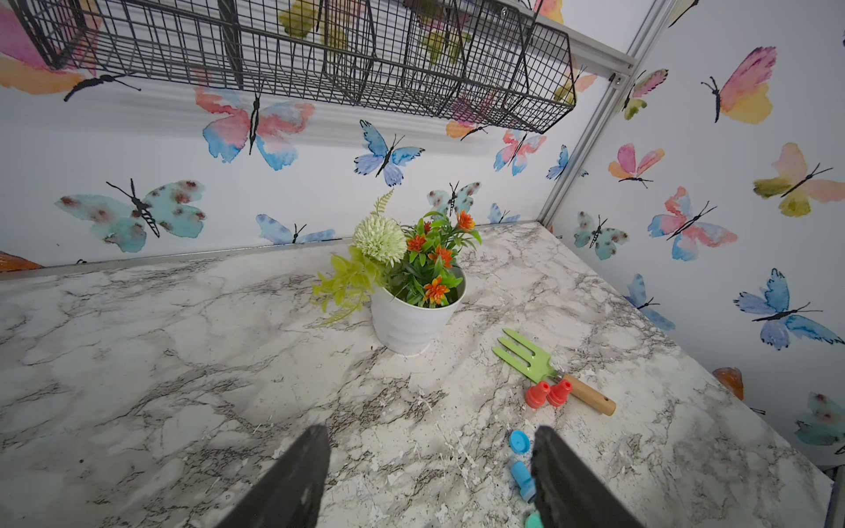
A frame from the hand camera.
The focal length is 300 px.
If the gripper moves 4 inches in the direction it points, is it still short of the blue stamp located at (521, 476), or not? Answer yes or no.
Yes.
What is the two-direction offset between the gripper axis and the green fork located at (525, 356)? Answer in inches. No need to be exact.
6 inches right and 10 inches down.
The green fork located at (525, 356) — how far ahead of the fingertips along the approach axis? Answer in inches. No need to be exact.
12 inches.
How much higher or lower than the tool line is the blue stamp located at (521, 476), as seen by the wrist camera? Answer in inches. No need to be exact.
11 inches down.
